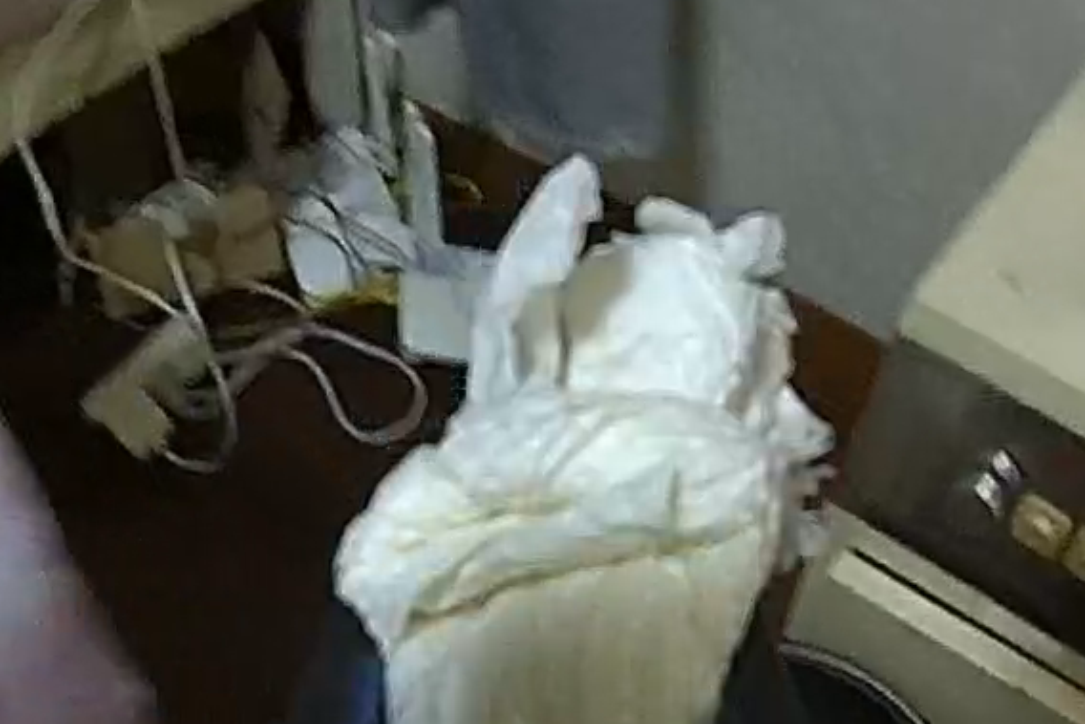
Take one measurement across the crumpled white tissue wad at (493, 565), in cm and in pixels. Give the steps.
True span ≈ 4.2 cm
Opposite edges: (345, 533), (752, 621)
Apparent span = √((752 − 345)² + (621 − 533)²) = 416 px
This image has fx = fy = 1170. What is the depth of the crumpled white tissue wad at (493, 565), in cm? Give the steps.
Distance = focal length × true span / apparent span = 1170 × 4.2 / 416 = 11.8 cm
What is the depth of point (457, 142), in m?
1.277
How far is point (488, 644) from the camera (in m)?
0.106
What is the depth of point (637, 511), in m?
0.113
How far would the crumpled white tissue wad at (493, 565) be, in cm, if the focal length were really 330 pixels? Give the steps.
Distance = focal length × true span / apparent span = 330 × 4.2 / 416 = 3.3 cm
